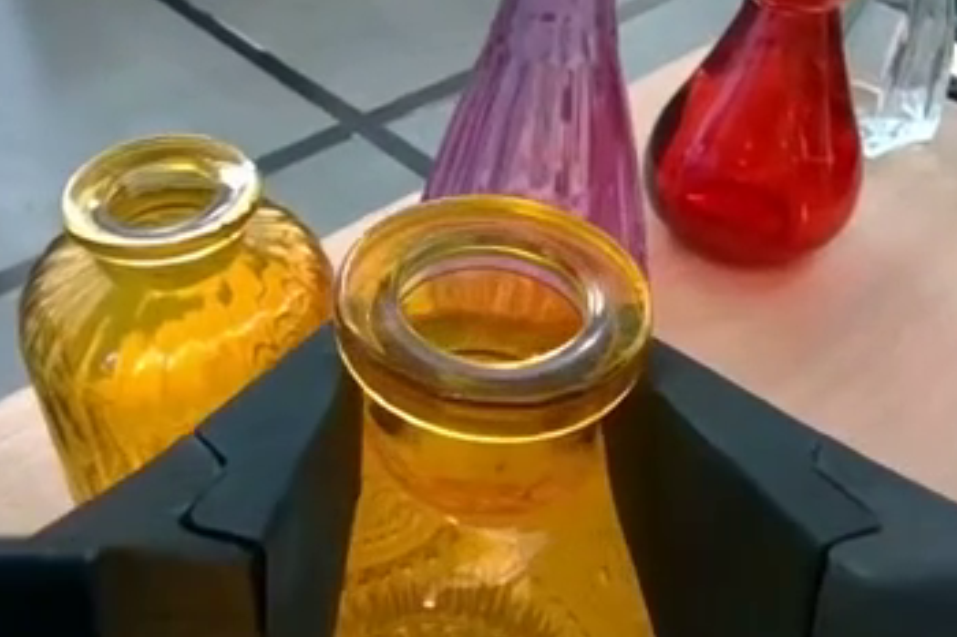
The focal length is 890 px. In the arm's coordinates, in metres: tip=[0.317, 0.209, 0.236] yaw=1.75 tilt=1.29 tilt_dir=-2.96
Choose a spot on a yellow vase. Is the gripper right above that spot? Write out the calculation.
Yellow vase: pixel (488, 395)
Going straight down, the gripper lands at: (494, 367)
Error right in the image ≈ -0.004 m
Error up in the image ≈ -0.020 m
Image right, in the arm's axes = (cos(yaw), sin(yaw)) = (cos(1.75), sin(1.75)) = (-0.178, 0.984)
Image up, in the arm's axes = (-sin(yaw), cos(yaw)) = (-0.984, -0.178)
Move = error right · image right + error up · image up = -0.004 · (-0.178, 0.984) + (-0.020) · (-0.984, -0.178) = (0.020, 0.000) m
Target = tip + move = (0.317, 0.209) + (0.020, 0.000) = (0.337, 0.209) m
Distance to move = √(0.020² + 0.000²) = 0.02000 m
Lined up (within 0.02 m)? 0.02000 ≥ 0.02, so no
